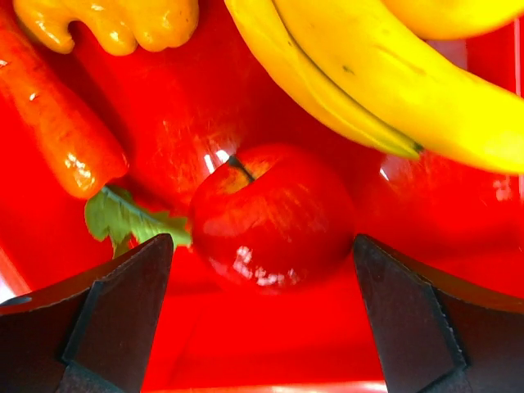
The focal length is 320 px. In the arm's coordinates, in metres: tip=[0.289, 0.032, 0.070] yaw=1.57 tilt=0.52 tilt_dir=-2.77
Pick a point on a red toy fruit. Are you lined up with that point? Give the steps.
Red toy fruit: pixel (272, 213)
Spot straight below the gripper: (261, 241)
Gap right in the picture ≈ 0.007 m
Gap up in the picture ≈ 0.018 m
Picture right, in the arm's axes = (cos(yaw), sin(yaw)) = (cos(1.57), sin(1.57)) = (0.001, 1.000)
Picture up, in the arm's axes = (-sin(yaw), cos(yaw)) = (-1.000, 0.001)
Move = gap right * picture right + gap up * picture up = 0.007 * (0.001, 1.000) + 0.018 * (-1.000, 0.001) = (-0.018, 0.007) m
Goal = tip + move = (0.289, 0.032) + (-0.018, 0.007) = (0.271, 0.039) m
Distance to move = sqrt((-0.018)^2 + 0.007^2) = 0.019 m
Lined up (within 0.02 m)? 0.019 < 0.02, so yes
